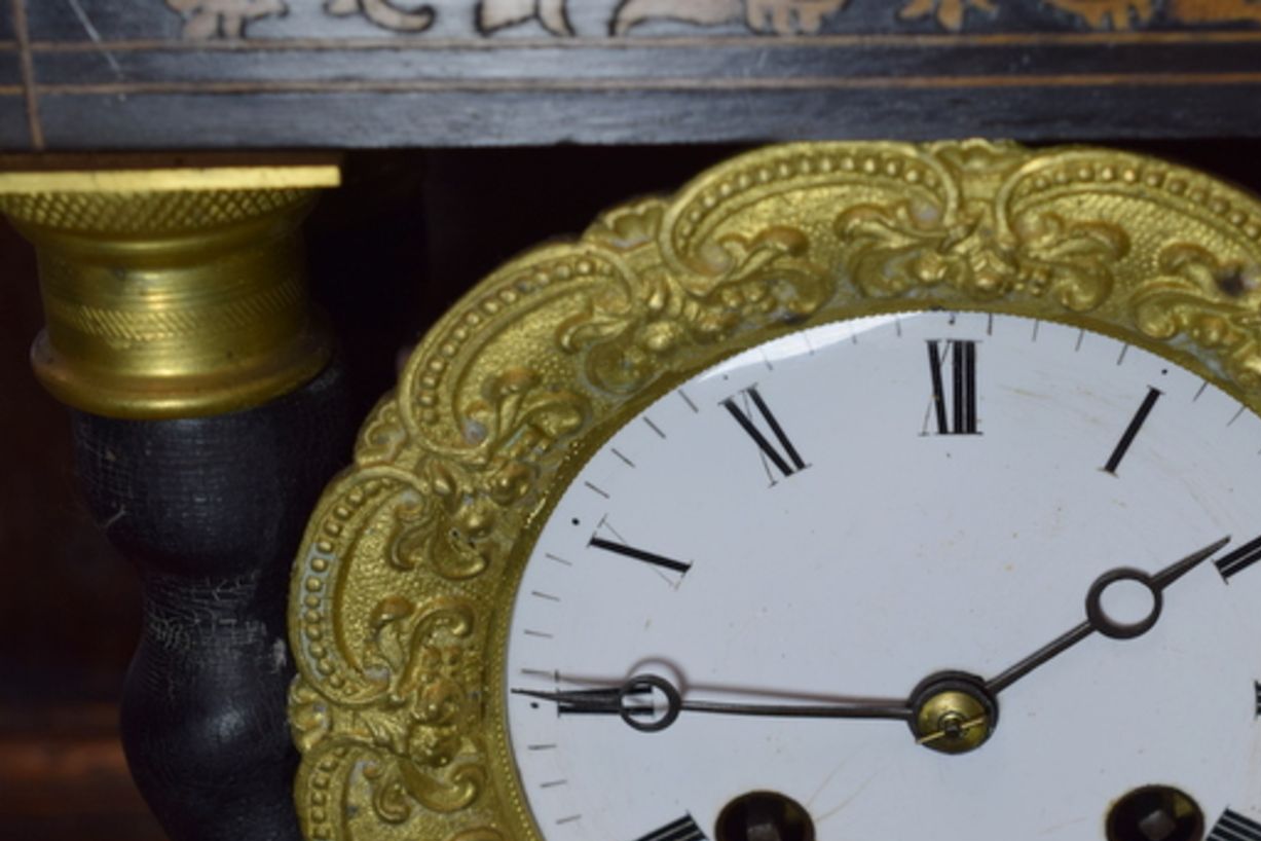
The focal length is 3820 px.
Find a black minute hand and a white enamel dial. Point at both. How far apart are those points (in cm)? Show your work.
Black minute hand: at (667, 703), depth ≈ 41.4 cm
White enamel dial: at (971, 581), depth ≈ 41.1 cm
Difference across the image ≈ 3.5 cm
Depth difference = 41.4 - 41.1 = 0.3 cm
Distance = sqrt(difference across the image^2 + depth difference^2) = sqrt(3.5^2 + 0.3^2) = 3.5 cm
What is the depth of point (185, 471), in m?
0.399
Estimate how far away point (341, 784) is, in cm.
41.3
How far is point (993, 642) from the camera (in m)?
0.414
